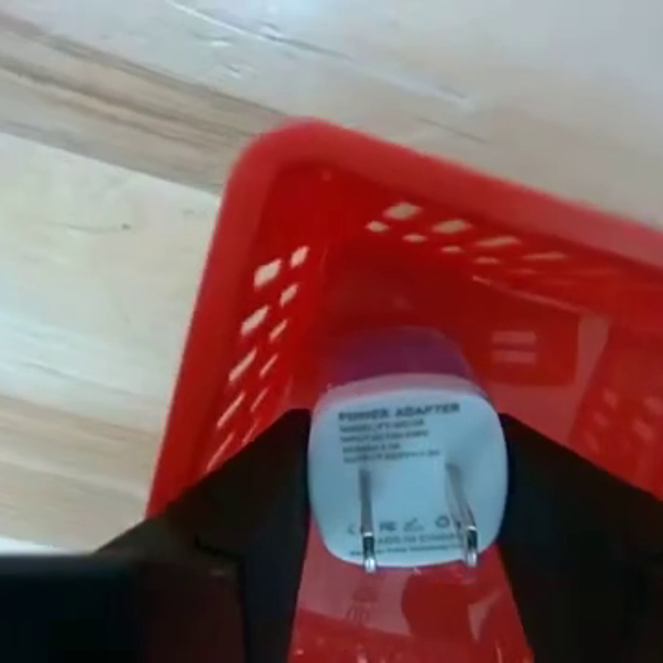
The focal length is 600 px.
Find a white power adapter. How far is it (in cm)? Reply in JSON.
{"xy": [406, 472], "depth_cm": 8.2}
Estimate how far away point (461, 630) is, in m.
0.149
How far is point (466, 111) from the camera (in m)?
0.117
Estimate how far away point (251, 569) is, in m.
0.063
